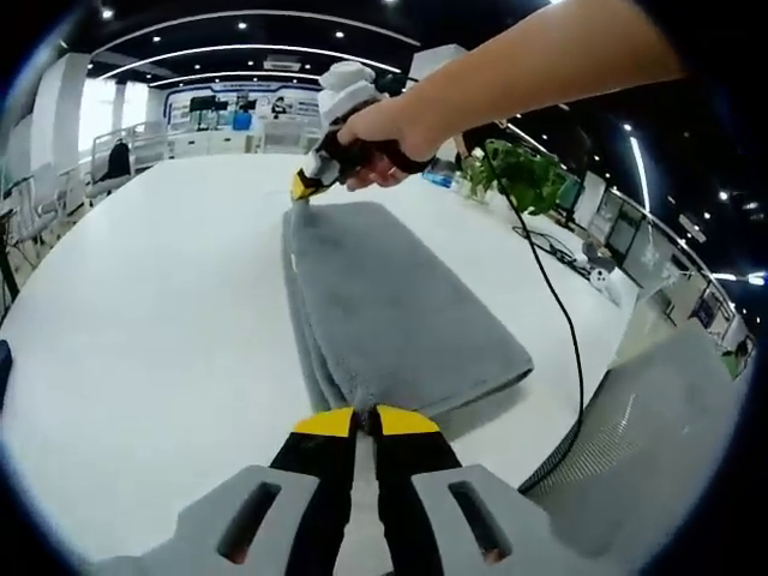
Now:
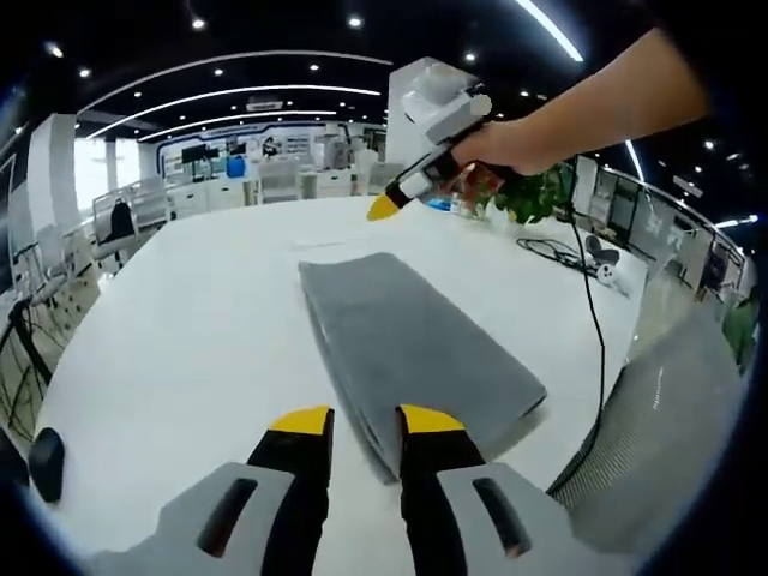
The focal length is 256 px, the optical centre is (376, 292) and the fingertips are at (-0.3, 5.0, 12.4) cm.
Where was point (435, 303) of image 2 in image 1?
[422, 257]
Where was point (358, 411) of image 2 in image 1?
[314, 350]
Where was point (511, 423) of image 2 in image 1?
[493, 390]
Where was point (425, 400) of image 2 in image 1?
[397, 361]
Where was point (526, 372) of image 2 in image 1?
[512, 340]
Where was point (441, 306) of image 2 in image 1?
[428, 262]
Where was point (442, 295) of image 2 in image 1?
[431, 252]
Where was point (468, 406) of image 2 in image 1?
[445, 371]
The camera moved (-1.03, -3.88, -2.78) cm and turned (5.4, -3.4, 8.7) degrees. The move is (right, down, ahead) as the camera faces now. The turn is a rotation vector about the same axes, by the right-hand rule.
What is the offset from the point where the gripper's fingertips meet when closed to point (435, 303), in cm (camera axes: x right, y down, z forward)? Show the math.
Match in image 1: (422, 257)
Lens distortion: small
Corrected for the turn = (422, 257) rotated by (-5.4, 3.4, -8.7) degrees = (433, 273)
Disparity in y = 273 − 303 = -30 px
Pixels from centre = 273 − 292 = -19 px
Depth = (focal length × move down − pixels from centre × move ahead) ÷ disparity = (256 × (-3.88) − (-19) × (-2.78)) ÷ (-30) = (-993.28 − 52.82) ÷ (-30) = -1046.1 ÷ (-30) = 34.9 cm
Right of the camera = (x − centre x) × depth ÷ focal length = (435 − 376) × 34.9 ÷ 256 = 8.0 cm
Down from the camera = (y − centre y) × depth ÷ focal length = (303 − 292) × 34.9 ÷ 256 = 1.5 cm
Offset = (right, down, depth) − fingertips = (8.0, 1.5, 34.9) − (-0.3, 5.0, 12.4) = (8.3, -3.5, 22.5) cm
If I closed now, would that point be between the fingertips? no
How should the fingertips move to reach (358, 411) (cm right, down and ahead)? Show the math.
Match in image 1: (314, 350)
Lens distortion: too large to triangulate
Estimated depth ≈ 19.8 cm
Right of the camera ≈ -1.5 cm
Down from the camera ≈ 10.0 cm
Offset = (right, down, depth) − fingertips = (-1.5, 10.0, 19.8) − (-0.3, 5.0, 12.4) = (-1.2, 5.0, 7.4) cm
If I closed now, would that point be between the fingertips? no
